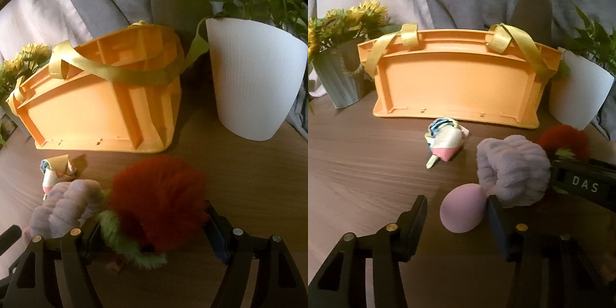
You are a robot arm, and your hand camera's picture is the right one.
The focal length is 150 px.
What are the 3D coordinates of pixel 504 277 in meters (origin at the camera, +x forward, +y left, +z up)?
(0.098, -0.038, -0.107)

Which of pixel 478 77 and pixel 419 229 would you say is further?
pixel 478 77

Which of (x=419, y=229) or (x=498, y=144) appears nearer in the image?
(x=419, y=229)

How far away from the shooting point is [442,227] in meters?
0.130

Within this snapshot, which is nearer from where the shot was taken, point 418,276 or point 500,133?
point 418,276

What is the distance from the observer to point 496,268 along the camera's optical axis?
104mm

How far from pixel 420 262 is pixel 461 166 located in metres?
0.116

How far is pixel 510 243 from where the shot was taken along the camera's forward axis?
0.222ft

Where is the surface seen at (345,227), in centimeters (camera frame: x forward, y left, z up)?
(11.4, 12.4, -7.8)

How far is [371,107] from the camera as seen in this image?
0.276 metres

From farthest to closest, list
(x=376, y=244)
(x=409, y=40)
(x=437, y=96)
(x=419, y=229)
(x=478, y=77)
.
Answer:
1. (x=437, y=96)
2. (x=478, y=77)
3. (x=409, y=40)
4. (x=419, y=229)
5. (x=376, y=244)

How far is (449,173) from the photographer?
0.568 ft

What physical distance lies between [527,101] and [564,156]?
0.369 feet

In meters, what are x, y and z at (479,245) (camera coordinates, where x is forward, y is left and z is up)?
(0.120, -0.016, -0.082)

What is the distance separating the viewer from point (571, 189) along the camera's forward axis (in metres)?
0.089

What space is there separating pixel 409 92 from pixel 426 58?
6.5 centimetres

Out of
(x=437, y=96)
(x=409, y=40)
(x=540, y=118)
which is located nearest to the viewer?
(x=409, y=40)

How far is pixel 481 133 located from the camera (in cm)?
22.4

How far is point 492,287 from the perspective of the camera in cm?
9.1

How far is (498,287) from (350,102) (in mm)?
441

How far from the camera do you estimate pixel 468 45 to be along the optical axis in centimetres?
15.1

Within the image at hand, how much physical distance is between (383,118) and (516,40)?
24.4cm

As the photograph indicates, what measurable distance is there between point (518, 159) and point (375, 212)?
0.484 feet
